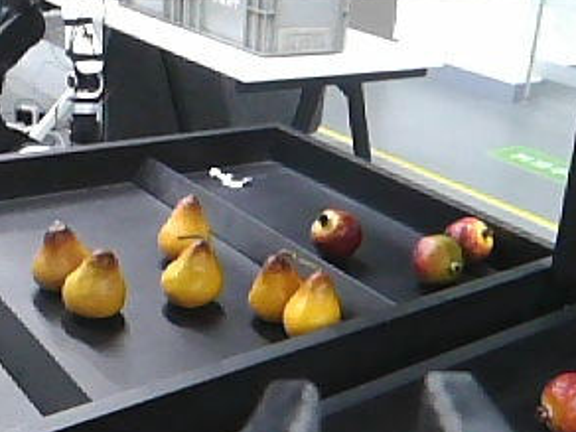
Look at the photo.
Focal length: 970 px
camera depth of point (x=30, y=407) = 105.3 cm
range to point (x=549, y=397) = 106.5 cm
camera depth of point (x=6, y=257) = 137.9 cm
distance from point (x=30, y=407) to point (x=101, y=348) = 13.9 cm
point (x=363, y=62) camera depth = 252.4 cm
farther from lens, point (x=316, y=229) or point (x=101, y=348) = point (x=316, y=229)
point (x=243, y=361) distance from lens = 103.6 cm
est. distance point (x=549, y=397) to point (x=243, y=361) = 34.0 cm
